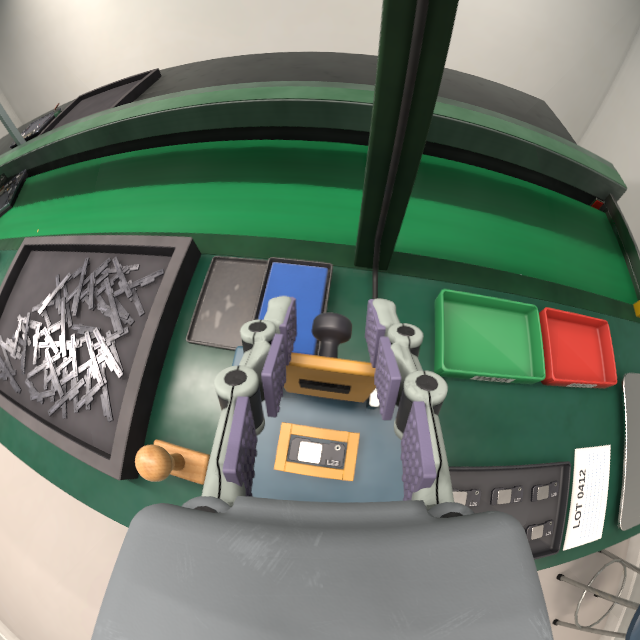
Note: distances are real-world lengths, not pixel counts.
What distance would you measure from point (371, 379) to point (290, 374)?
0.045 meters

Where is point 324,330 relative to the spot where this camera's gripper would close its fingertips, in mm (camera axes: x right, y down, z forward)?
(-3, -2, 17)

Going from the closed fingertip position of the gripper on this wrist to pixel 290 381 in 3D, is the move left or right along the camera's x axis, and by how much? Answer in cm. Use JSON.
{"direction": "left", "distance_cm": 2.3}

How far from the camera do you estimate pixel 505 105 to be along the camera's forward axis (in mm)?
549

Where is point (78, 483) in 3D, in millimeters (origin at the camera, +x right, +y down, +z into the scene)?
(-286, 193, 242)

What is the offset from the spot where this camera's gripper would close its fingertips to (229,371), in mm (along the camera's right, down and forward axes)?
(-35, 10, -42)

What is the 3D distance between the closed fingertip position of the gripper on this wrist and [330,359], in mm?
14

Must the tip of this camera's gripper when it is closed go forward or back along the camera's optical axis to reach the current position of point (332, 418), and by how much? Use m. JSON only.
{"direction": "forward", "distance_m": 0.082}

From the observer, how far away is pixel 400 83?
0.142m

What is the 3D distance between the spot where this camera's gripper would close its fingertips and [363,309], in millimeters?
188

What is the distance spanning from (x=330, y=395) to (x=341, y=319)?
7.3cm

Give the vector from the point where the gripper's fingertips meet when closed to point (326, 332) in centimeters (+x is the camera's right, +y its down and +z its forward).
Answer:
(-0.2, -0.1, 1.8)

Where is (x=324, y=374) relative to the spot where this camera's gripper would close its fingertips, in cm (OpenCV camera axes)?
(-0.3, 2.0, 1.4)

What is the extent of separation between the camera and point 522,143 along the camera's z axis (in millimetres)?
389

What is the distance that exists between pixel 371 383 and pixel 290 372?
0.143 feet

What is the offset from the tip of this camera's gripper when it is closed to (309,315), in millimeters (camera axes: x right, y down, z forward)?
(-16, -12, 166)

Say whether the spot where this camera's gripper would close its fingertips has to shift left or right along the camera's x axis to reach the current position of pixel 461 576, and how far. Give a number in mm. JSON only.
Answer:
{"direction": "right", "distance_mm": 17}

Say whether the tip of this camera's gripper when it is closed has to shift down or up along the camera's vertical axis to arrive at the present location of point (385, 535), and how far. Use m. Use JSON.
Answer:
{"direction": "down", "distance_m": 0.028}

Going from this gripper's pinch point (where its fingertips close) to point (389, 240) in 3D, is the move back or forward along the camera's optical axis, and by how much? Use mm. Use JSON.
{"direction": "forward", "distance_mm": 150}

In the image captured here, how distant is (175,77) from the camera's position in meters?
0.642
